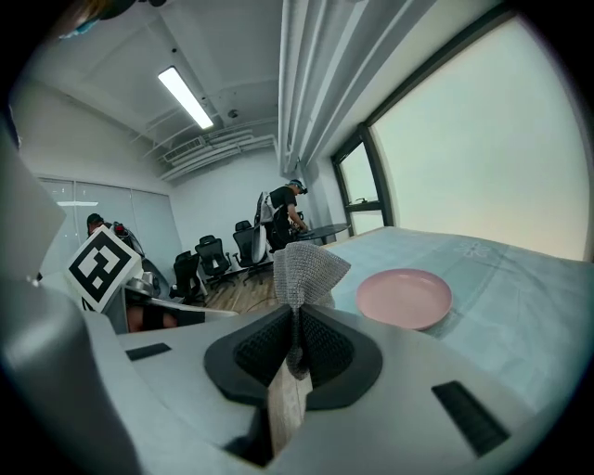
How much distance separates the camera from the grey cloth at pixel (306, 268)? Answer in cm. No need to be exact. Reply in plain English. From the viewpoint of this photo, the grey cloth at pixel (306, 268) is 12 centimeters away.
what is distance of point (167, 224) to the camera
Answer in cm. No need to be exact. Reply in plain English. From the viewpoint of this photo, point (167, 224) is 246 centimeters away.
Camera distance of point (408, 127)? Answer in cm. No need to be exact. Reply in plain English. Measured from the camera, point (408, 127) is 76 centimeters away.
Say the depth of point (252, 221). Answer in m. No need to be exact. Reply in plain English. Seen from the camera, point (252, 221) lies at a depth of 3.05 meters.
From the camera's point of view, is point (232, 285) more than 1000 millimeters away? Yep.
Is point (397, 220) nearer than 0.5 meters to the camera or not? Nope.
